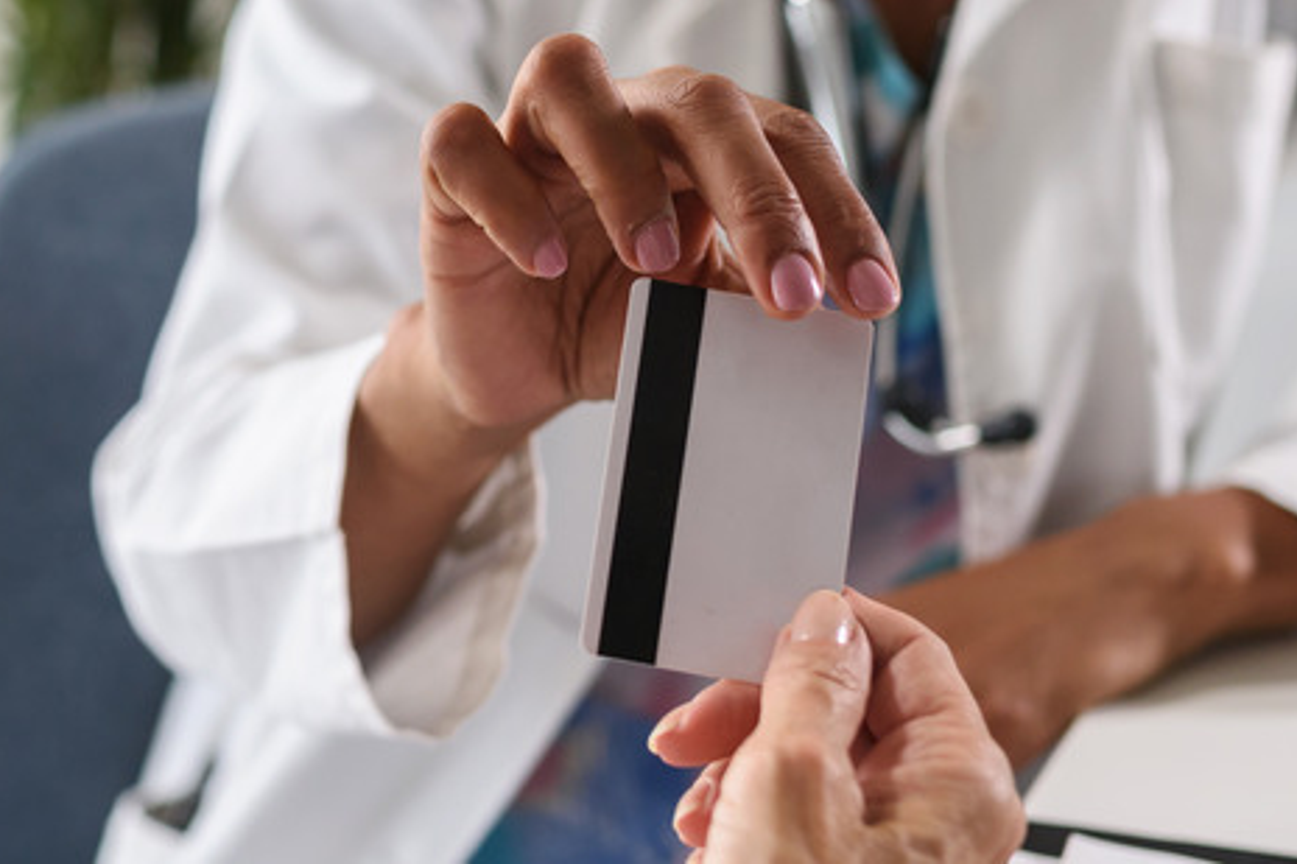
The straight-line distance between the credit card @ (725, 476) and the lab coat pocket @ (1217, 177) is 50.1 cm.
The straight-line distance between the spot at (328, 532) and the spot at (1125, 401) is 33.1 cm.
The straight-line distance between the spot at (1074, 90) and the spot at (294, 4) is 27.6 cm.
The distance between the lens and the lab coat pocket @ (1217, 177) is 113.4 cm.
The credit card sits 66.9 cm from the camera.
